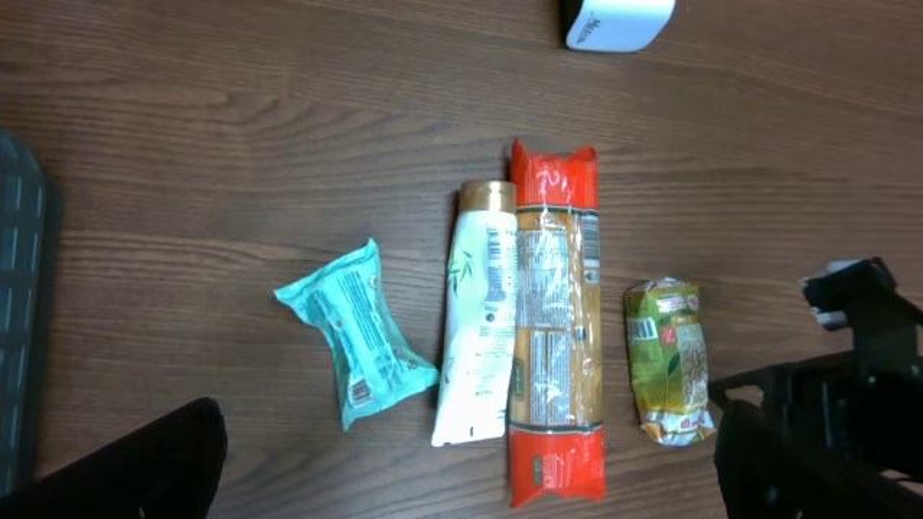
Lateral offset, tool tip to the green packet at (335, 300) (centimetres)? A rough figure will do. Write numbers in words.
left ten centimetres
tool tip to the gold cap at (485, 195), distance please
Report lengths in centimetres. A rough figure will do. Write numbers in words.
twenty-nine centimetres
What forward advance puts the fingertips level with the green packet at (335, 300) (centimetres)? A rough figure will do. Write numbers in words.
twenty-four centimetres
